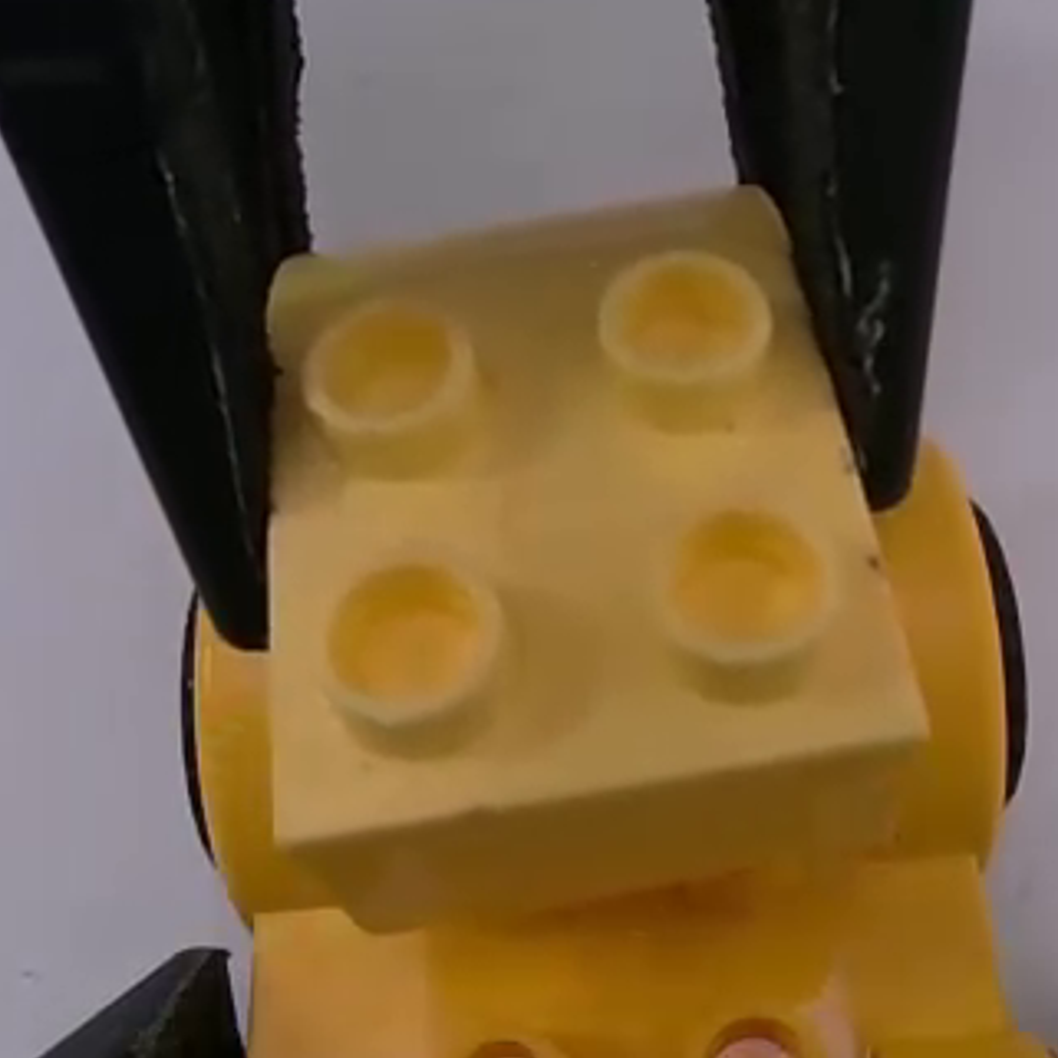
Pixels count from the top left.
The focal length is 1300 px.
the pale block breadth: 1.3 in
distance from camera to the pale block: 2.9 in
